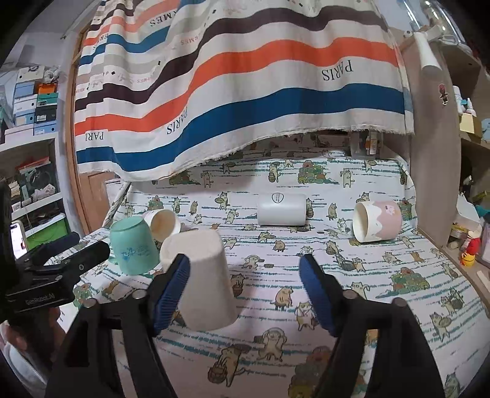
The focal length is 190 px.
> Rotating the image by a full turn, which half holds the pale pink-white mug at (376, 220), left or right?
(A) left
(B) right
B
> After swapping the positions of the pale pink-white mug and the white cylindrical cup at (276, 209) in an editor, which side of the pale pink-white mug is the white cylindrical cup at (276, 209) on, left or right?
(A) right
(B) left
A
> In image terms, which way, left or right, should the gripper shift to go from the beige cup at (164, 223) over to the white cylindrical cup at (276, 209)?
(A) left
(B) right
B
